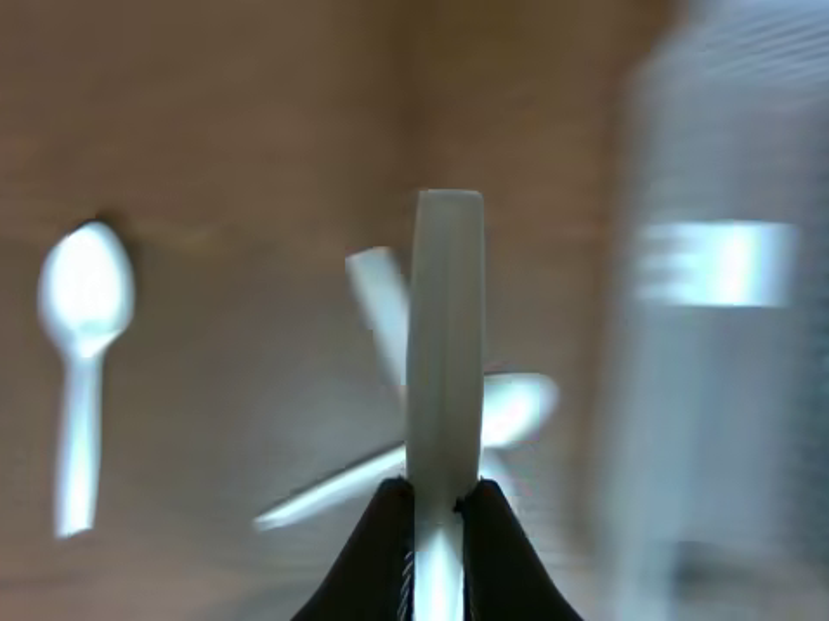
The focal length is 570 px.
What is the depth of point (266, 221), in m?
0.298
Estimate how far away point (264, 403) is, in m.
0.308
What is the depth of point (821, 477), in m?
0.327
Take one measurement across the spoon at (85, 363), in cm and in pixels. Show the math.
True size ≈ 16.9 cm
Opposite edges: (85, 224), (85, 529)
Apparent size = 529 - 224 = 305 px
